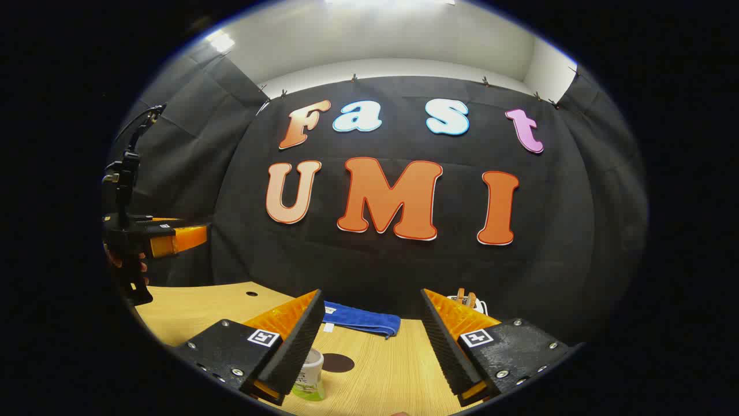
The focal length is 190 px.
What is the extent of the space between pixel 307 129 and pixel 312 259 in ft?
2.264

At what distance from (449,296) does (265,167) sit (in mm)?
1002

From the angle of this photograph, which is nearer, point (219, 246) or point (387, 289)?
point (387, 289)

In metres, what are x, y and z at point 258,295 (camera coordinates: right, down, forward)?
(-0.460, 0.381, 0.586)

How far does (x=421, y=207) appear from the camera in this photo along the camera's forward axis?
1.861 ft

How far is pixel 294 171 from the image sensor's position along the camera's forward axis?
2.420 ft

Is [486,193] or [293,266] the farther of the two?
[293,266]

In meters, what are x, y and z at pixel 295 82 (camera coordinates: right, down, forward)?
(-0.584, -1.153, 1.007)

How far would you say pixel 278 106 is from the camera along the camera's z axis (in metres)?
0.937

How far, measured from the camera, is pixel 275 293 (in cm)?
65.3

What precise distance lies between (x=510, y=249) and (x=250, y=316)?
2.838 ft

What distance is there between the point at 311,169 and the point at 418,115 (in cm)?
52.0

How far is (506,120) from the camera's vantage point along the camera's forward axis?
564 millimetres

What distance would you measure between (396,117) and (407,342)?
0.929 m

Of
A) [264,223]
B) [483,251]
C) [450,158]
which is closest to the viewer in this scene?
[483,251]

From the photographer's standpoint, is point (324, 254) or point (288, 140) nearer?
point (324, 254)

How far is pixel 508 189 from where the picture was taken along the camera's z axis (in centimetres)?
50.3

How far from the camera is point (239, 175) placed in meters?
0.807

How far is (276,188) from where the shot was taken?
73.9cm

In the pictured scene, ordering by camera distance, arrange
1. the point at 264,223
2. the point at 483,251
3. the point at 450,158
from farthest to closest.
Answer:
1. the point at 264,223
2. the point at 450,158
3. the point at 483,251

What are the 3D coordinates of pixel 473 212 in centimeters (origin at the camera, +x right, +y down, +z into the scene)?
(32.6, -0.4, 52.7)

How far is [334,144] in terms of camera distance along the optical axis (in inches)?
28.30

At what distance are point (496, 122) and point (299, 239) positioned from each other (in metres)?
0.998
